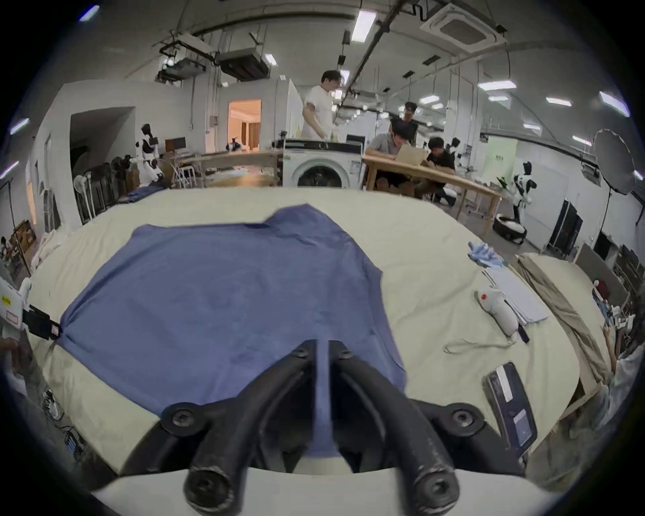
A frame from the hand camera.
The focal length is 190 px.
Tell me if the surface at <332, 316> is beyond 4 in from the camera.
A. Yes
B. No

A

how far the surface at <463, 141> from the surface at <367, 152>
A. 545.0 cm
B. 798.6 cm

A

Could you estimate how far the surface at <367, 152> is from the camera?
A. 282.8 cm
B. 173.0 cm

B

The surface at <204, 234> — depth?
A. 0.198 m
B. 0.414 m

B

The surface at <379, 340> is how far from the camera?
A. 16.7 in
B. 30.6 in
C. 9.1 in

C

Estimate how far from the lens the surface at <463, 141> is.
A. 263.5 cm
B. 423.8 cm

B

